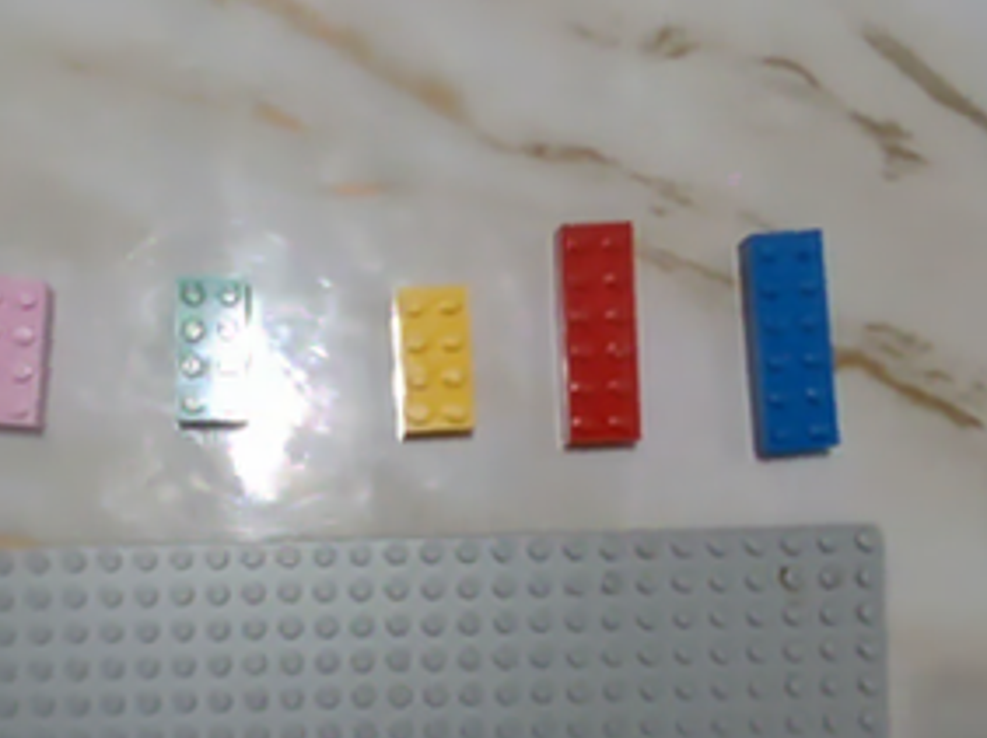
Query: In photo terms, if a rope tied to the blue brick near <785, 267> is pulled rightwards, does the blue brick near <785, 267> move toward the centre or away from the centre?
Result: away from the centre
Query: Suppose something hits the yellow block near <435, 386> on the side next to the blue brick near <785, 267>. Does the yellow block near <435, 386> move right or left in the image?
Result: left
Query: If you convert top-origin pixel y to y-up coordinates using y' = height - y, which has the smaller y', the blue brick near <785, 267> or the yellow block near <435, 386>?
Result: the yellow block
